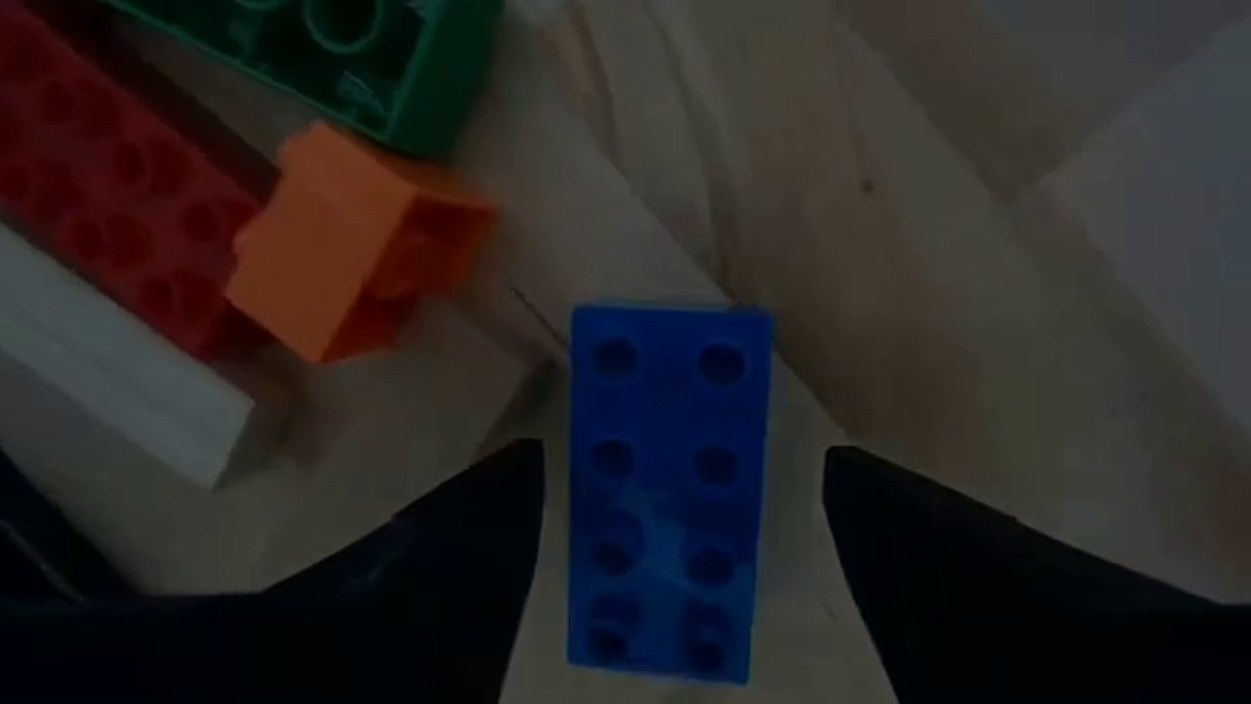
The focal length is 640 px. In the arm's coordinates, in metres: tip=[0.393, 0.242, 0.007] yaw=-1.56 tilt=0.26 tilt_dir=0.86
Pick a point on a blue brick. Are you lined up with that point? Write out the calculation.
Blue brick: pixel (665, 491)
Going straight down, the gripper lands at: (694, 464)
Gap right in the picture: about -0.004 m
Gap up in the picture: about -0.002 m
Picture right, in the arm's axes = (cos(yaw), sin(yaw)) = (cos(-1.56), sin(-1.56)) = (0.011, -1.000)
Picture up, in the arm's axes = (-sin(yaw), cos(yaw)) = (1.000, 0.011)
Move = gap right * picture right + gap up * picture up = -0.004 * (0.011, -1.000) + (-0.002) * (1.000, 0.011) = (-0.002, 0.004) m
Goal = tip + move = (0.393, 0.242) + (-0.002, 0.004) = (0.391, 0.246) m
Length of the move = sqrt((-0.002)^2 + 0.004^2) = 0.004 m
Lined up (within 0.02 m)? 0.004 < 0.02, so yes
